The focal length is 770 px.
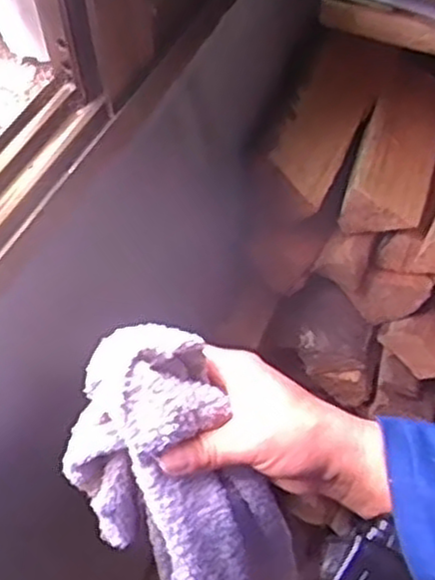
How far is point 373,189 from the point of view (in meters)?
0.699

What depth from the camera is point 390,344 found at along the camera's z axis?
806 mm

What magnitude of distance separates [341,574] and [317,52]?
472mm

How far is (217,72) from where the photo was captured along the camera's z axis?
2.000 ft

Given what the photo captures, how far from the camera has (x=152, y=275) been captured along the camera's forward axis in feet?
2.198

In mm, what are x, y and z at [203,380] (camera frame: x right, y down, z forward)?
(-8, 50, 432)

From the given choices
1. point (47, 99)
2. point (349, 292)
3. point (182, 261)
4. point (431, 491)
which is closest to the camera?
point (431, 491)

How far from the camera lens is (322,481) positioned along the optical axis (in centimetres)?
43.4

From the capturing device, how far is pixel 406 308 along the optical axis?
2.584 feet

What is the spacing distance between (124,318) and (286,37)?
28.6 cm

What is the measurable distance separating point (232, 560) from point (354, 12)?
43.1cm

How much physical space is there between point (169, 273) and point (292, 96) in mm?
200

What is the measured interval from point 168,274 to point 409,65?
1.096 feet

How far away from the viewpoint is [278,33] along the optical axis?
2.154ft

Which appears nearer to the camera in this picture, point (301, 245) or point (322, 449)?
point (322, 449)

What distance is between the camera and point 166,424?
0.391 metres

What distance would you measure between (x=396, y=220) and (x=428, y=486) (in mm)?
345

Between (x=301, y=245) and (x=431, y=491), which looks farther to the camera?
(x=301, y=245)

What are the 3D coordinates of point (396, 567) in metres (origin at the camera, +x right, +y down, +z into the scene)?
(0.096, 0.150, 0.426)

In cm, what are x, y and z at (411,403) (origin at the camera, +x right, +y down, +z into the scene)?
(21.0, 12.2, 84.8)

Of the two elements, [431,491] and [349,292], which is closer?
[431,491]

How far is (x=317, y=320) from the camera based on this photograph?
2.669 feet

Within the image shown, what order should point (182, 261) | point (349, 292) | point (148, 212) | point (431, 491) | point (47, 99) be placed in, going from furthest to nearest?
point (349, 292)
point (182, 261)
point (148, 212)
point (47, 99)
point (431, 491)
